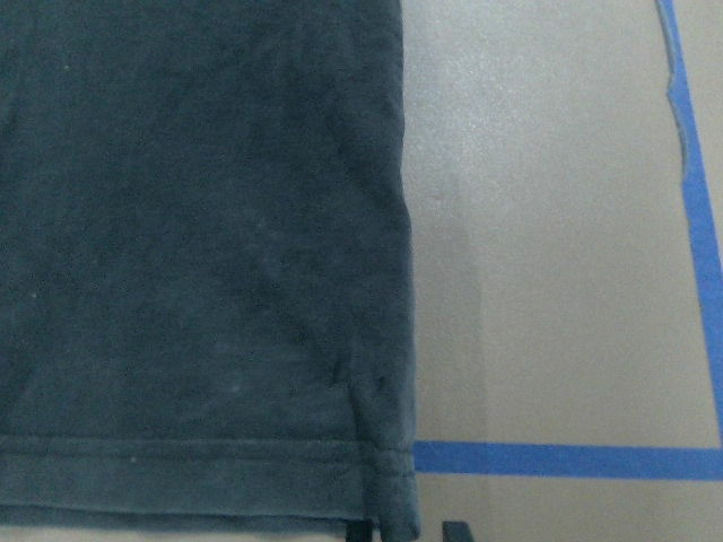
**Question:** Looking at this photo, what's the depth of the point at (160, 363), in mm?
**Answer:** 178

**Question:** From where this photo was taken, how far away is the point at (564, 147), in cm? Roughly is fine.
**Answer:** 20

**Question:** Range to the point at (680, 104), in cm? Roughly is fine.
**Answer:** 21

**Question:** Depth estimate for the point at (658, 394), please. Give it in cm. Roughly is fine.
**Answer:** 18

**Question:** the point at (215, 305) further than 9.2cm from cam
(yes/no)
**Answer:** Yes

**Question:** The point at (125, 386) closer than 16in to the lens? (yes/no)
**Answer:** Yes

